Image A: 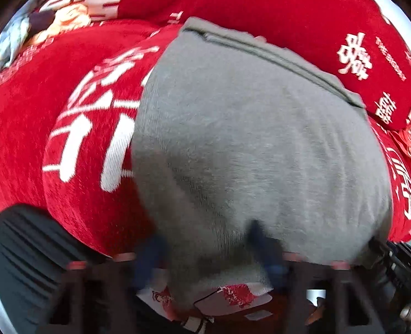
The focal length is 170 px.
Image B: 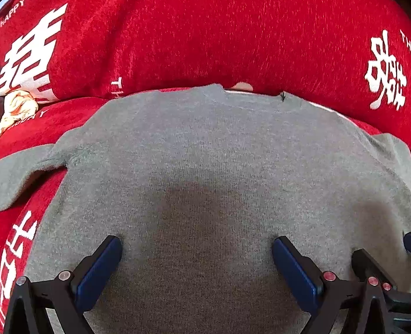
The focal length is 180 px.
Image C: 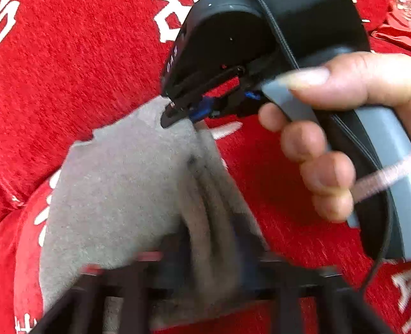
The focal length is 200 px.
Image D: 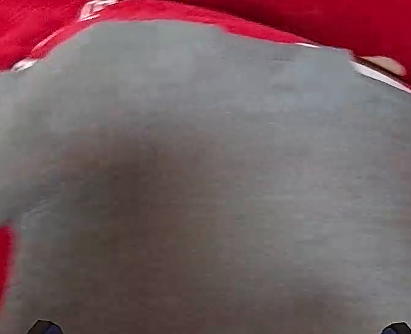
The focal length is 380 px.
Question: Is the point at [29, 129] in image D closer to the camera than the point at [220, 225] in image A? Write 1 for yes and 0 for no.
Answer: 0

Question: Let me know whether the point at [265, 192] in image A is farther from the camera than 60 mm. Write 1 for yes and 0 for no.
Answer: 1

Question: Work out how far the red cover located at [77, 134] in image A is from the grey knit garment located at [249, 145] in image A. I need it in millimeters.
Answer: 157 mm

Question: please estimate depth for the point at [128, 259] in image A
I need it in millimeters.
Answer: 70 mm

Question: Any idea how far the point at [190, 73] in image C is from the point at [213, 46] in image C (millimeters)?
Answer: 29 mm

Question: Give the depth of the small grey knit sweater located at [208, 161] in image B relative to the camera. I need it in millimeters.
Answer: 155 mm

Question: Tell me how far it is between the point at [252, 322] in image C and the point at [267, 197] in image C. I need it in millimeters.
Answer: 108 mm

